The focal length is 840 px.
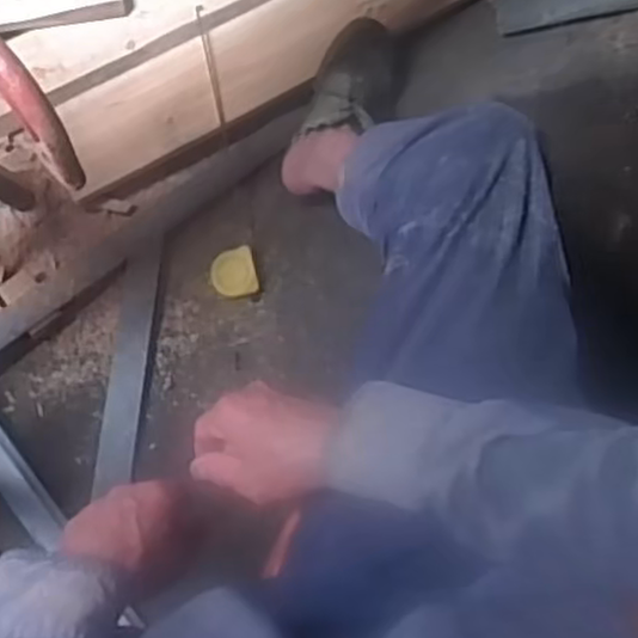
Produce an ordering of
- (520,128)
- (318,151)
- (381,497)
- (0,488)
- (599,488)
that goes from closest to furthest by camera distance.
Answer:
(599,488) → (381,497) → (520,128) → (0,488) → (318,151)

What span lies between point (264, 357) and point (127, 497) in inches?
17.95

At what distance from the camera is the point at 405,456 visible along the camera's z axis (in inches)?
21.19

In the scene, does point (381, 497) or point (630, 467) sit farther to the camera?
point (381, 497)

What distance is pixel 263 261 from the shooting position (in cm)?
106.5

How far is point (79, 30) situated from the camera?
1.08 meters

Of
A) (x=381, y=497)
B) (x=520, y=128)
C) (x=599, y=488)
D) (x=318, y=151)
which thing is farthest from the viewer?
(x=318, y=151)

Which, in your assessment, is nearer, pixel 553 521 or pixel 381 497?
pixel 553 521

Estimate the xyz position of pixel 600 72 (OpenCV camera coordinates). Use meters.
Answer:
(0.385, -0.342, 1.189)

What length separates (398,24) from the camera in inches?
44.82

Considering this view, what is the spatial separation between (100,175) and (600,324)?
2.194 feet

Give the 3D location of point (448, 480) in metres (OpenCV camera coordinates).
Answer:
(0.076, 0.096, 0.520)

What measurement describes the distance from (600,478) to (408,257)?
22.1 centimetres

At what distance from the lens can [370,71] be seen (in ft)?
3.74

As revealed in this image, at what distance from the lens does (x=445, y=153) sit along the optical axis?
638mm

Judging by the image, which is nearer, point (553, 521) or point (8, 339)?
point (553, 521)

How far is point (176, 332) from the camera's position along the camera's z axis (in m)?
1.03

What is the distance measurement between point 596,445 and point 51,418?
670 mm

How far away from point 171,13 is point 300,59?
18.6cm

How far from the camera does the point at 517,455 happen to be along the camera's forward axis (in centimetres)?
50.8

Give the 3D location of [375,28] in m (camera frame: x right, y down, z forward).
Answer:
(0.075, -0.390, 1.120)

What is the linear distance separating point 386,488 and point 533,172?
10.07 inches

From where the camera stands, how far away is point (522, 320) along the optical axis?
1.926 feet
